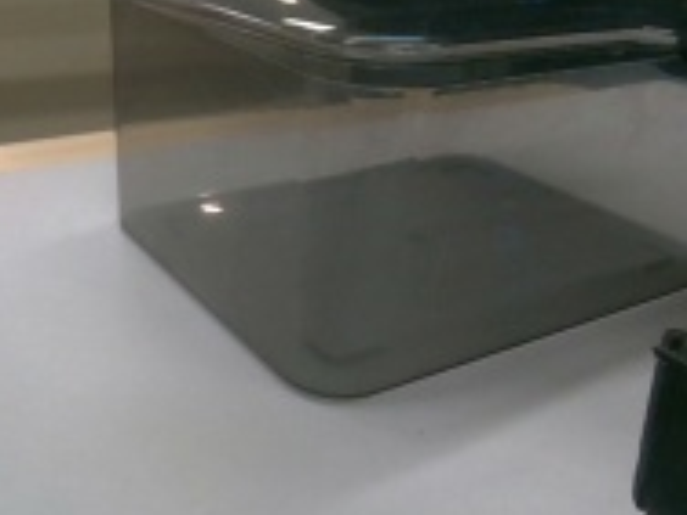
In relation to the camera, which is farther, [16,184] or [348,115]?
[16,184]

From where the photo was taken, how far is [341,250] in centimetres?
22.5

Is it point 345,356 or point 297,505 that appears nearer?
point 297,505

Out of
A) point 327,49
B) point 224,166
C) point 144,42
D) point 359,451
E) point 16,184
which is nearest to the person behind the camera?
point 327,49

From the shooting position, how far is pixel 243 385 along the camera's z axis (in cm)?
24.9

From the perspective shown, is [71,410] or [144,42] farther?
[144,42]

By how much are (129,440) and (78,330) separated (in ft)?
0.200

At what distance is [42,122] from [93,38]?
0.192 m

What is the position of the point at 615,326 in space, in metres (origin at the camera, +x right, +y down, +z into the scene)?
(0.099, 0.027, 0.314)

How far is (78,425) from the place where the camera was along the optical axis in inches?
8.65

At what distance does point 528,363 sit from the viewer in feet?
0.932

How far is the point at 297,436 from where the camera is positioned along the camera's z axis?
0.230 m

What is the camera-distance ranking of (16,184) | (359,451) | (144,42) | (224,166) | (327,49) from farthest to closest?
(16,184) → (144,42) → (224,166) → (359,451) → (327,49)

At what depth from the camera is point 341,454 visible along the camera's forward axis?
22.7 cm

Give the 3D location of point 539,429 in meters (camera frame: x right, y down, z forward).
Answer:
(0.058, 0.053, 0.251)

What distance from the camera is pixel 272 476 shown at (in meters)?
0.214

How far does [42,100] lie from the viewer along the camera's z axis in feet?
4.926

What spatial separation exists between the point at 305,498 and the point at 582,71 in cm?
14.3

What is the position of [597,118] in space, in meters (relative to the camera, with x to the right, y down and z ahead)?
(0.074, -0.041, 0.257)

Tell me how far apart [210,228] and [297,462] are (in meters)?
0.091

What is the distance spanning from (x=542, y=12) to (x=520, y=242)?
0.070 meters

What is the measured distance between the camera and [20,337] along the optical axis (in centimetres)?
25.5

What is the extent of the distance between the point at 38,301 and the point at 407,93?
0.511ft
